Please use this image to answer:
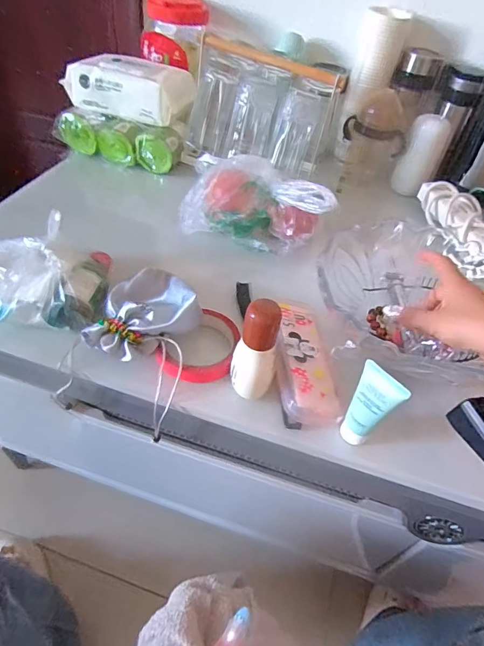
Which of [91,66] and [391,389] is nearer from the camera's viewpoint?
[391,389]

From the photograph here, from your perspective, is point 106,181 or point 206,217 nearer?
point 206,217

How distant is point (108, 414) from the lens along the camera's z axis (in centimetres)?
52.3

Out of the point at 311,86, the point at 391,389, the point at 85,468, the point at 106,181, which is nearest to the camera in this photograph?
the point at 391,389

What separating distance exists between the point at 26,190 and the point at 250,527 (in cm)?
77.6

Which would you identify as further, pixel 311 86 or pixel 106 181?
pixel 106 181

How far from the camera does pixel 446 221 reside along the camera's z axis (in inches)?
25.88

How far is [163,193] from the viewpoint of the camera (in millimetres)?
744

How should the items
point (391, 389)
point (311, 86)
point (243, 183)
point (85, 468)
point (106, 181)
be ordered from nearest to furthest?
1. point (391, 389)
2. point (243, 183)
3. point (311, 86)
4. point (106, 181)
5. point (85, 468)

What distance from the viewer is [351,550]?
30.17 inches

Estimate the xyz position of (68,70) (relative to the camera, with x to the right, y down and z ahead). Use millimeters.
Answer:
(-297, -432, 689)

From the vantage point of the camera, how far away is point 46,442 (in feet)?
2.671

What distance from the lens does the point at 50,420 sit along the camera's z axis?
2.655 ft

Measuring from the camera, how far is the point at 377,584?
71.5cm

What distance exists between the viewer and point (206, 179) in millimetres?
596

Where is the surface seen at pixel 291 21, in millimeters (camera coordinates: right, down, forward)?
(100, -611, 816)

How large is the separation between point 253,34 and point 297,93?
28.6 centimetres

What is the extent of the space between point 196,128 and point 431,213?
0.430 meters

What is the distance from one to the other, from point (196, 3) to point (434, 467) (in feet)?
2.709

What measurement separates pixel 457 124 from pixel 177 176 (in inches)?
20.24

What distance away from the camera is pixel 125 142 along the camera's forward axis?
27.67 inches

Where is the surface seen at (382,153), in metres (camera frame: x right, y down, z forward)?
(0.271, -0.325, 0.774)

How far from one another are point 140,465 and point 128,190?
1.847ft
